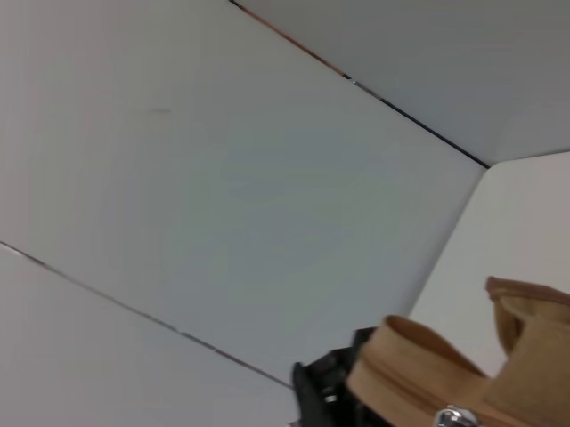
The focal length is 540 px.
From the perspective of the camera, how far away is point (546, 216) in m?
0.587

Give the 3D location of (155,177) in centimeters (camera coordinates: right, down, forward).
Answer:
(-17.4, -4.8, 69.3)

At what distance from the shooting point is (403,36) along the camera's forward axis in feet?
1.902

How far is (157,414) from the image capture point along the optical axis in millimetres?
702

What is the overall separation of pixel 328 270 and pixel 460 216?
20.6 cm

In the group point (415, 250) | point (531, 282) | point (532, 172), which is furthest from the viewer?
point (415, 250)

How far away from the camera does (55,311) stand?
0.675 meters

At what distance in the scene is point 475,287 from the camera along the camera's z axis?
63.7 cm

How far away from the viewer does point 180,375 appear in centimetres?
70.6

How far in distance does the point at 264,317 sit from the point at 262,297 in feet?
0.087

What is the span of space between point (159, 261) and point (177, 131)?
0.170 meters

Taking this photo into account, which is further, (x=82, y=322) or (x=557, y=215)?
(x=82, y=322)

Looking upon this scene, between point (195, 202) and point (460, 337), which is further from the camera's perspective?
point (195, 202)

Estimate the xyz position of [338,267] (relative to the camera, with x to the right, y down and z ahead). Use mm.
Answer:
(66, 72, 741)

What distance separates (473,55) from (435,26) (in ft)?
0.164

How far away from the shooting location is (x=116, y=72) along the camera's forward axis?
68.0cm

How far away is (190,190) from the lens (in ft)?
2.300
